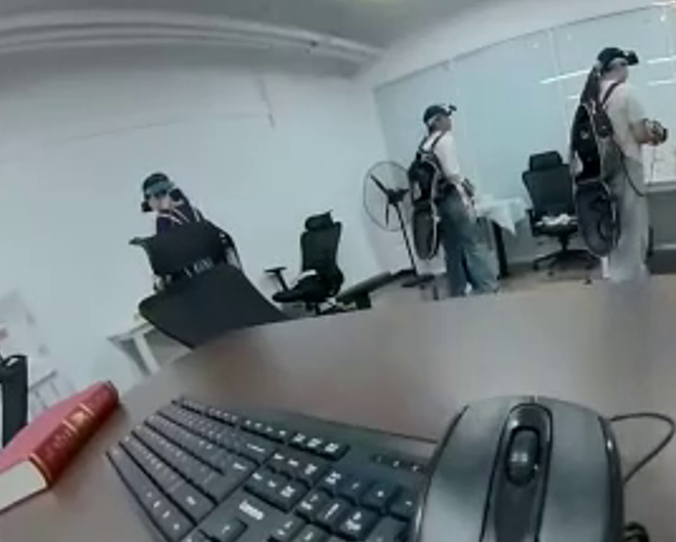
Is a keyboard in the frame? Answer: yes
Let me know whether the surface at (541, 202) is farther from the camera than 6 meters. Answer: no
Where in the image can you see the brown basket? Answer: I can't see the brown basket here.
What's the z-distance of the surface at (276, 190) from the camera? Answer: 4.09 meters
